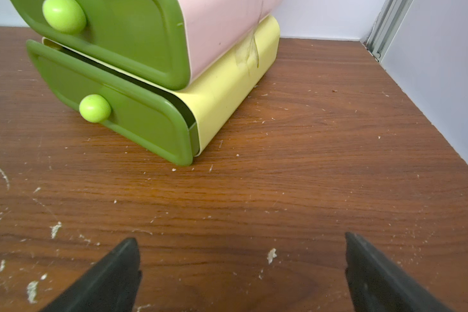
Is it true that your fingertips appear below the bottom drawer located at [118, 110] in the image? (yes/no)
Yes.
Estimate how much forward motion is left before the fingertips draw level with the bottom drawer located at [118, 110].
Approximately 12.1 cm.
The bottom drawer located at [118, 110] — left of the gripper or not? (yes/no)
Yes
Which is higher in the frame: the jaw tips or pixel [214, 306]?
The jaw tips.
